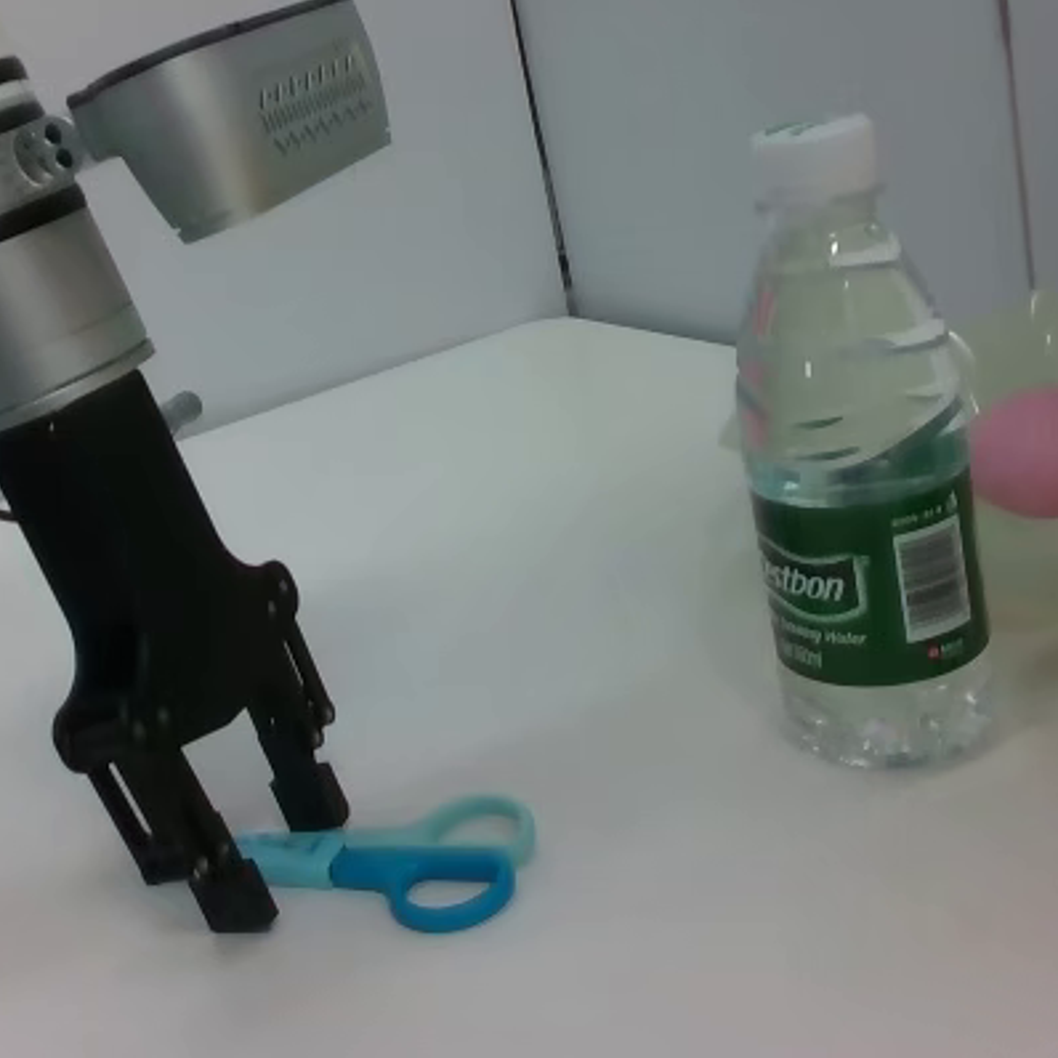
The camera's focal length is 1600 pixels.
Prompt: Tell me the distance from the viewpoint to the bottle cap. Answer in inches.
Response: Roughly 16.2 in.

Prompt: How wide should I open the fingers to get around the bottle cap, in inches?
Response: 0.8 in, roughly.

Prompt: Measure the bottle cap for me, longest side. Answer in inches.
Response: Probably 1.2 in.

